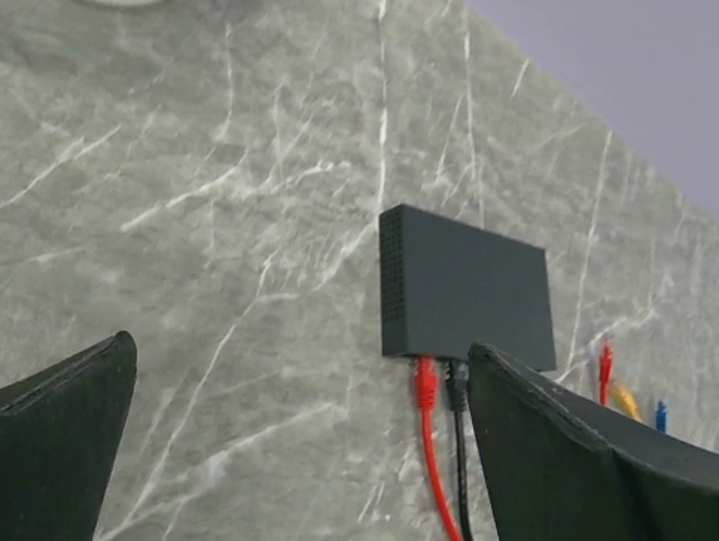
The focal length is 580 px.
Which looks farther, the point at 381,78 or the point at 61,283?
the point at 381,78

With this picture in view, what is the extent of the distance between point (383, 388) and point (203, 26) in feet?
0.829

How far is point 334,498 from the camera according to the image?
1.094 feet

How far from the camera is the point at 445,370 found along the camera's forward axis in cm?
41.1

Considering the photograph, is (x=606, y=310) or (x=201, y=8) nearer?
(x=201, y=8)

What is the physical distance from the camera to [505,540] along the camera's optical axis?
12.0cm

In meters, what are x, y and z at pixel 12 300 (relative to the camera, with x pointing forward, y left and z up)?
(0.252, 0.156, -0.013)

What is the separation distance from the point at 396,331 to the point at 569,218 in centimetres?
28.2

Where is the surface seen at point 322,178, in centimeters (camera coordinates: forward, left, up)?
(38.6, 2.5, 6.1)

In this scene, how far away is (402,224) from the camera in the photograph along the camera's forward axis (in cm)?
38.9

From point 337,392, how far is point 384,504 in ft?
0.248

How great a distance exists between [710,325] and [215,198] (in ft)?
2.150

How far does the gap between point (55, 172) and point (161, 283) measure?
0.246ft

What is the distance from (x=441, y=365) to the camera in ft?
1.354

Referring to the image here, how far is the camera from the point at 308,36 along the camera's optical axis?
1.344 ft

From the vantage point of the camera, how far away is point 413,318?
373mm

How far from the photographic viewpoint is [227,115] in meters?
0.350

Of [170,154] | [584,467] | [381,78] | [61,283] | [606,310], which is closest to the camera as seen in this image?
[584,467]

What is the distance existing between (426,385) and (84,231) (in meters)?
0.226

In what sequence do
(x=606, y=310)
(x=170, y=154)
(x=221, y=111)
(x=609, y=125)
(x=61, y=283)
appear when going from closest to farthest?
(x=61, y=283) < (x=170, y=154) < (x=221, y=111) < (x=606, y=310) < (x=609, y=125)

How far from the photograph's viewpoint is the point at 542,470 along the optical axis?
0.328 ft

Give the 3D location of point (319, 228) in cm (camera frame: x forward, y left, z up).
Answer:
(37.4, 2.6, 2.7)

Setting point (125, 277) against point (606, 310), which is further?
point (606, 310)
